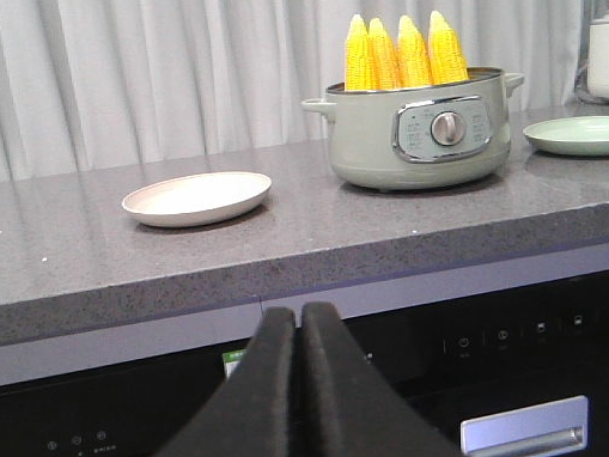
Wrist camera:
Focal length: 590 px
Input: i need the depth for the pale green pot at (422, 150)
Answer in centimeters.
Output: ~70.4cm
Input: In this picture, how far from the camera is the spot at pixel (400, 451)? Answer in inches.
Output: ~2.8in
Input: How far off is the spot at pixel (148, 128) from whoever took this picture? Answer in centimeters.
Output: ~116.5cm
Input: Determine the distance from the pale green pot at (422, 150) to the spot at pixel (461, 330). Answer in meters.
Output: ~0.211m
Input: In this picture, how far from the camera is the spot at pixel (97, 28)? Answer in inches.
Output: ~42.6in
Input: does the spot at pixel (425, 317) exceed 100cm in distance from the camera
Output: nope
